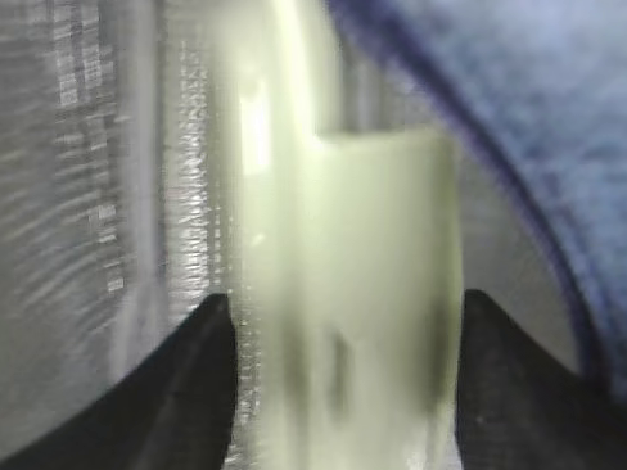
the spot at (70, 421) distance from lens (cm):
8.0
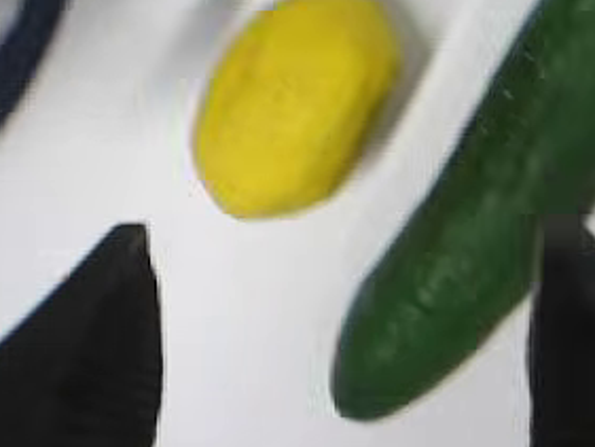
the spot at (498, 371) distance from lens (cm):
30.7
